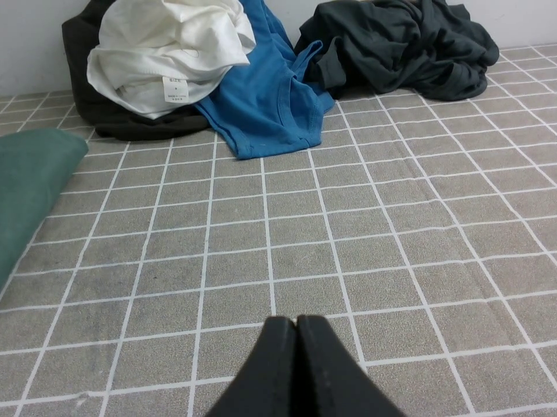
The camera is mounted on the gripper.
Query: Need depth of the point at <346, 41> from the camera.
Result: 577 mm
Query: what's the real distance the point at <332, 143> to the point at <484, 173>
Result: 150 mm
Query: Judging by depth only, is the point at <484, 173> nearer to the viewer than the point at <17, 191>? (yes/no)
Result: No
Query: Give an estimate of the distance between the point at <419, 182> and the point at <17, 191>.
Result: 322 mm
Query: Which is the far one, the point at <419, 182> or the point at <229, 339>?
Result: The point at <419, 182>
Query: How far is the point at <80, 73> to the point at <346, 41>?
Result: 306 mm
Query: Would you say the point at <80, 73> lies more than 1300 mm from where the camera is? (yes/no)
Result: No
